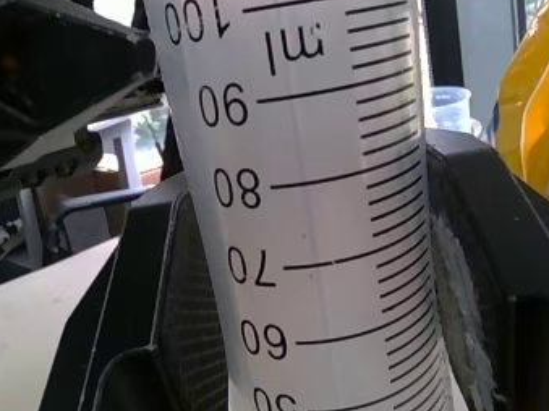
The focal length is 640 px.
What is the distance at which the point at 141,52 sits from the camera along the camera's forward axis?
0.09 m

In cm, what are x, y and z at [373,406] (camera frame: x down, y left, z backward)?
(2.6, -1.3, -8.7)

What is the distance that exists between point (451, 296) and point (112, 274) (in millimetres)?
43

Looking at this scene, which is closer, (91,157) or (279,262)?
(279,262)

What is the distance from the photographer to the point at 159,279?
0.07 m

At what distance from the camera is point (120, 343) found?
6.4cm

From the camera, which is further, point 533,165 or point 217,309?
point 533,165

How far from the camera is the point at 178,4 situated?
73 millimetres

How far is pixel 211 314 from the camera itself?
0.09 m

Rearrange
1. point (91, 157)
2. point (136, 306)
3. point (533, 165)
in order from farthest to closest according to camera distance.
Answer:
1. point (533, 165)
2. point (91, 157)
3. point (136, 306)

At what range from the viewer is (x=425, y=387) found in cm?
9.0

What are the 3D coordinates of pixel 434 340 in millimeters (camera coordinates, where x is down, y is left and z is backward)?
(18, -22, -90)

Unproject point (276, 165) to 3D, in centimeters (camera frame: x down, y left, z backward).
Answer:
(-0.5, 0.0, -7.5)

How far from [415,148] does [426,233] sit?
0.01m

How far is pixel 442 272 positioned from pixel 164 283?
39 mm

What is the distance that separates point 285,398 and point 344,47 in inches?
1.84

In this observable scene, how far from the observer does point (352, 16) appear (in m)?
0.07

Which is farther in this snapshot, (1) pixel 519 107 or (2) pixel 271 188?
(1) pixel 519 107

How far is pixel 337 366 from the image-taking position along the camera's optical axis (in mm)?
84

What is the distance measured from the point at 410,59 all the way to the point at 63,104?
0.179ft

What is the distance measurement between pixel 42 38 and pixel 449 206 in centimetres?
6.2

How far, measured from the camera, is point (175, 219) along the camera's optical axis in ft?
0.27

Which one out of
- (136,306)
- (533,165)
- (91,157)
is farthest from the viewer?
(533,165)
